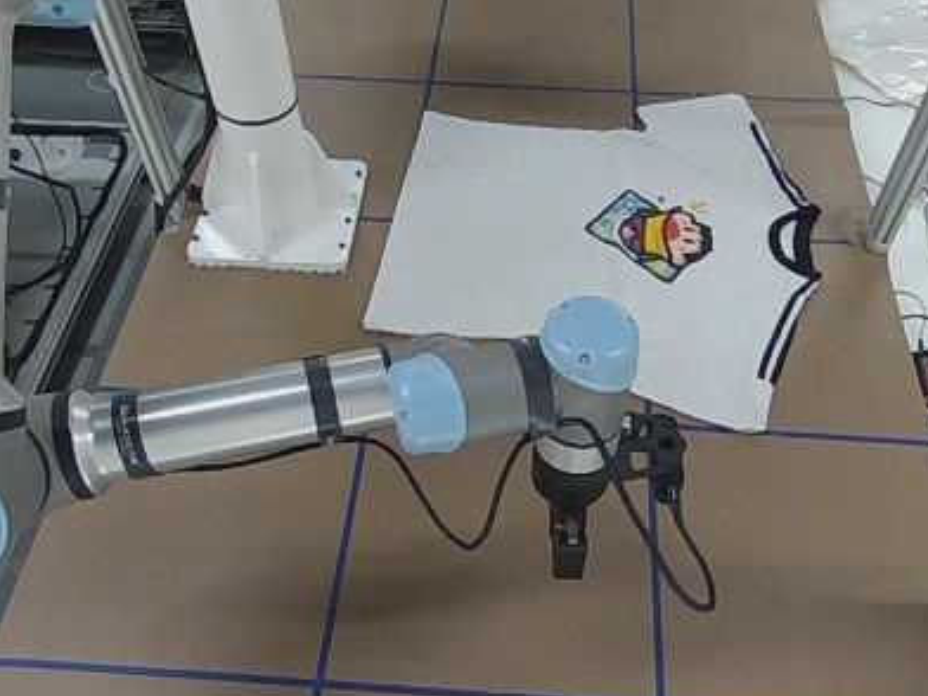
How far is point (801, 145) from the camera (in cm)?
161.3
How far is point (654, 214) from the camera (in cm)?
149.7
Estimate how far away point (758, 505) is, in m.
1.166
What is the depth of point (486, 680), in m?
1.027
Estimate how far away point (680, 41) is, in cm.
179.4
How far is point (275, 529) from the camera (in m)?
1.140
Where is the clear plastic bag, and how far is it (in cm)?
(900, 48), 197.1 cm
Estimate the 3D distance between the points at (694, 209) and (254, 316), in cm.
75.6
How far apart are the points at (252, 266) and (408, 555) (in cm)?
58.6
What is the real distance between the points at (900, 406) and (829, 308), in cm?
20.0
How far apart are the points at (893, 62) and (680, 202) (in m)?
0.815
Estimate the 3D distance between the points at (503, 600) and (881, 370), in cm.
67.6
